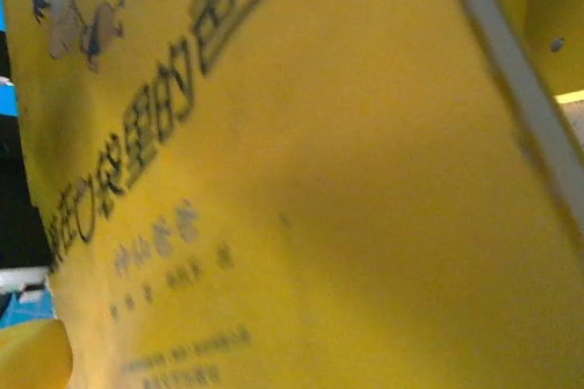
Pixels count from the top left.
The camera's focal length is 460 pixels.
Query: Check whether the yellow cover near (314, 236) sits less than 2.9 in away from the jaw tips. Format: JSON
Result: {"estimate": true}
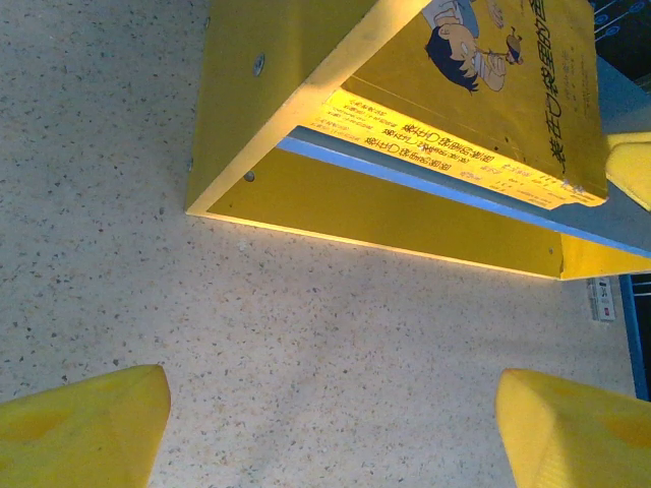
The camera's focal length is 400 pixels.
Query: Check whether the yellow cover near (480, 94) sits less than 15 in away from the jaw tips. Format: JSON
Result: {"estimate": true}
